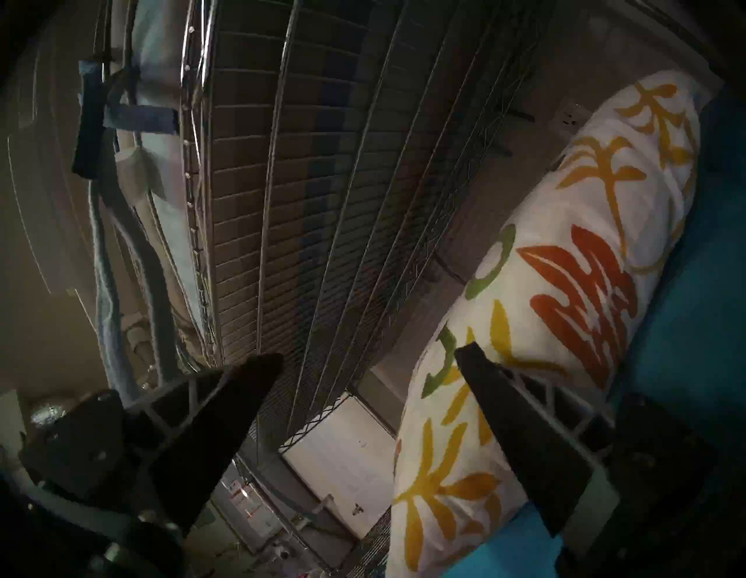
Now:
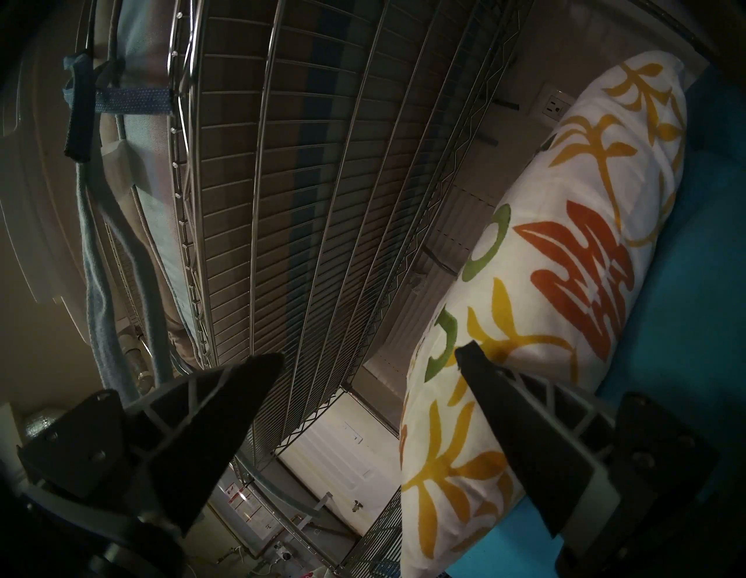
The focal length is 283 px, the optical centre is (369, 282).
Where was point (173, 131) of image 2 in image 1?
[186, 143]
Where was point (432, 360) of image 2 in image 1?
[429, 377]
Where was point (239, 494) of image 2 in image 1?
[241, 491]
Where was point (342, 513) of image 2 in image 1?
[342, 516]
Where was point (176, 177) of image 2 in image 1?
[188, 186]
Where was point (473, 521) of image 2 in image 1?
[459, 539]
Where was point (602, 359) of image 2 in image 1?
[600, 387]
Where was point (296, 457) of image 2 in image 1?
[300, 457]
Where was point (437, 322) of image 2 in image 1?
[439, 338]
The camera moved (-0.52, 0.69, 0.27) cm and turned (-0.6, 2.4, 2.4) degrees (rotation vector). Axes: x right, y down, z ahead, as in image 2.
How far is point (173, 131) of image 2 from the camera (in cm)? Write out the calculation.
In image 1: (186, 143)
Lens distortion: too large to triangulate
Depth by eye ≈ 13.5 cm
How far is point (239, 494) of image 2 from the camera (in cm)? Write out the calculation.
In image 1: (241, 491)
Lens distortion: too large to triangulate
Depth by eye ≈ 188.3 cm
